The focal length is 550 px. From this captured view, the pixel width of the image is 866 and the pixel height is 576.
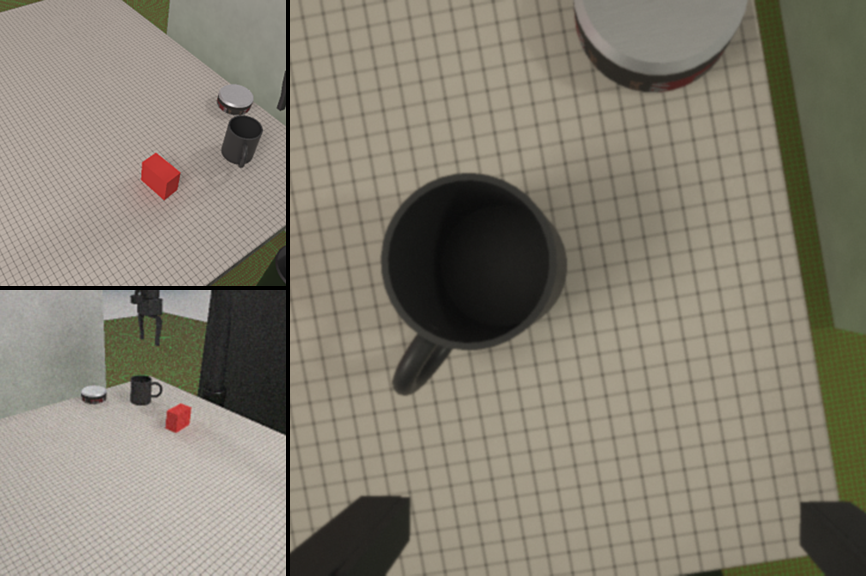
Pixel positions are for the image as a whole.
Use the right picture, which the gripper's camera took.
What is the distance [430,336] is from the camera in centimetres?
22.1

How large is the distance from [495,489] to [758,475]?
14.4 centimetres

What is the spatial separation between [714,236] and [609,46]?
11.1 centimetres

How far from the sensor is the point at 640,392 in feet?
0.98

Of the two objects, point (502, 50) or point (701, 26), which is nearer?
point (701, 26)

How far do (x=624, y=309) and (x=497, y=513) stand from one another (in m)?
0.13

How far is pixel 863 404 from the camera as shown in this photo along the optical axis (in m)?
1.08

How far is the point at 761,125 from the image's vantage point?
29.4cm

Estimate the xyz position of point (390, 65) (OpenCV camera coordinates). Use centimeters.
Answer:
(-10.3, -12.3, 30.0)

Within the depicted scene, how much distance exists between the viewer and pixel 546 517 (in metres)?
0.30

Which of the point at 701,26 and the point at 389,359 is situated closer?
the point at 701,26

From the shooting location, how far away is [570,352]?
0.985 feet

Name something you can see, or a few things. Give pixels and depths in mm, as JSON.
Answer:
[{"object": "mug", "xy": [468, 269], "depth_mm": 297}]

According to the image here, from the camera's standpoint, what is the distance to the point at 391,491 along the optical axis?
1.001 feet

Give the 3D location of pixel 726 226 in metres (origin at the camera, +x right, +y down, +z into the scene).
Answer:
(0.080, -0.033, 0.296)

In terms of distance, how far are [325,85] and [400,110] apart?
4.5cm

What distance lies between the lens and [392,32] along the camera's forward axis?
300mm
